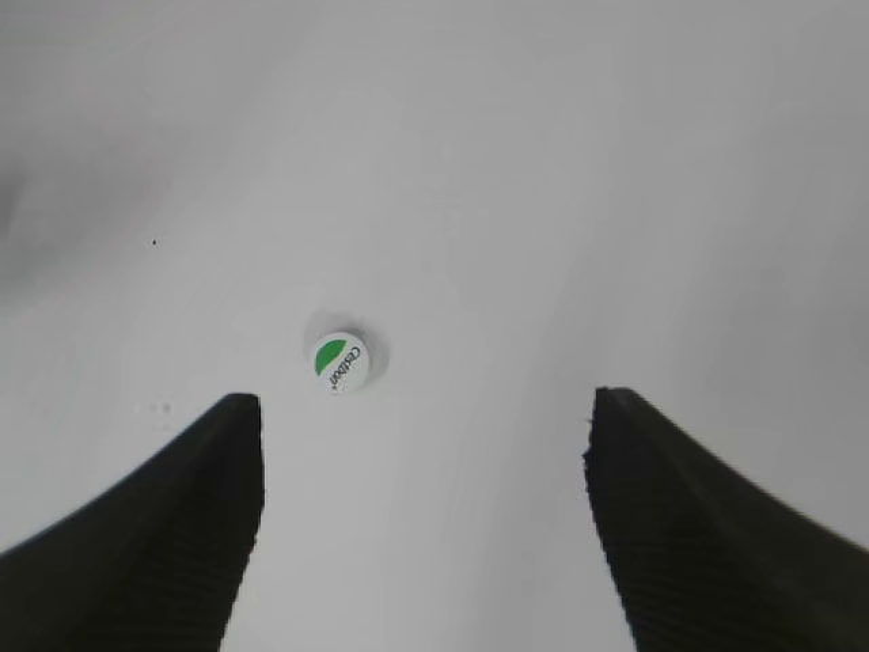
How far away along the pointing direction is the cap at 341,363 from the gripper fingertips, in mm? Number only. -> 188
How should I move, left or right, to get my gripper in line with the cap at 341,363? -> left
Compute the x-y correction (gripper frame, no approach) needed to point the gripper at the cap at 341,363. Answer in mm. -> left: 41 and down: 91
